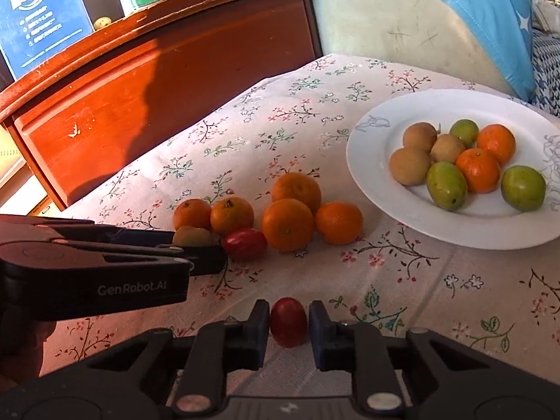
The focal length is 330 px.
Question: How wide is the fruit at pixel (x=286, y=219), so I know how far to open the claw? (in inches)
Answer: Somewhere near 1.3 in.

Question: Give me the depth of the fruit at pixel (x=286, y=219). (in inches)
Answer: Close to 7.7 in.

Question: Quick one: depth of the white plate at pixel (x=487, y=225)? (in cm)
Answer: The depth is 17.3 cm.

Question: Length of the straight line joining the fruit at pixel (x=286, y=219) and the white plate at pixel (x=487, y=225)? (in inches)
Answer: I'd say 5.0 in.

